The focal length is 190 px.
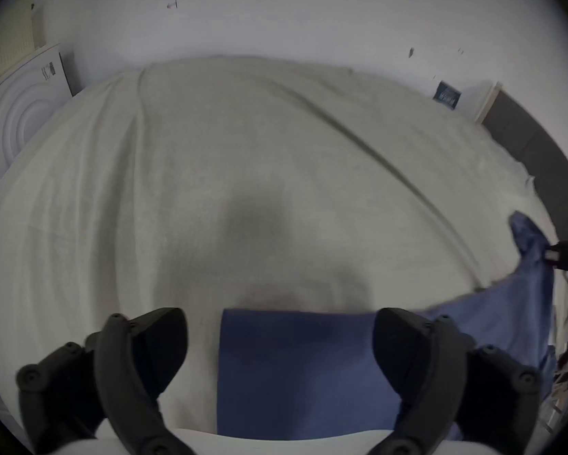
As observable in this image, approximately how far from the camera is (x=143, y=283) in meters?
0.113

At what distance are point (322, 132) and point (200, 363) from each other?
0.850 feet

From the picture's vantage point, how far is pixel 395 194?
0.606ft

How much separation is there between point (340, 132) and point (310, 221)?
148 mm

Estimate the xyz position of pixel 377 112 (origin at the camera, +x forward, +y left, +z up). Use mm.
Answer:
(294, -175, 210)

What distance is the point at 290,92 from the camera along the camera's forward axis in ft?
0.908

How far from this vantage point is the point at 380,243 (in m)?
0.154

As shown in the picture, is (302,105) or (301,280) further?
(302,105)

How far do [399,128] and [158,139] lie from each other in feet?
1.224

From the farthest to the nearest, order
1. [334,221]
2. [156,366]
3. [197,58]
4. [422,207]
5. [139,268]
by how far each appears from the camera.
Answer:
1. [197,58]
2. [422,207]
3. [334,221]
4. [139,268]
5. [156,366]

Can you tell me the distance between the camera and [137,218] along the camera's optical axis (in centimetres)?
13.5

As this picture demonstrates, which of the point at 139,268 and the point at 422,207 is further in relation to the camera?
the point at 422,207

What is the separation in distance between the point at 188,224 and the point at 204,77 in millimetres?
350

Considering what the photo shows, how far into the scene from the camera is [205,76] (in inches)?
11.87

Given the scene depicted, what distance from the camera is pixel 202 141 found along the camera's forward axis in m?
0.189

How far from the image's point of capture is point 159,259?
12.4cm

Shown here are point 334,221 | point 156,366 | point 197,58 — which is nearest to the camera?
point 156,366

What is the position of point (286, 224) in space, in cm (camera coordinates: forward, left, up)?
(15.1, -0.2, 0.2)

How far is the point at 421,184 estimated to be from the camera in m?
0.202

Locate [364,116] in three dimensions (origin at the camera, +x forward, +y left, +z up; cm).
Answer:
(26.9, -13.4, 18.0)

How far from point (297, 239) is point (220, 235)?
0.189ft

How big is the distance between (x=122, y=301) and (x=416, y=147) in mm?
405

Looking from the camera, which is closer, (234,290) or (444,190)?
(234,290)
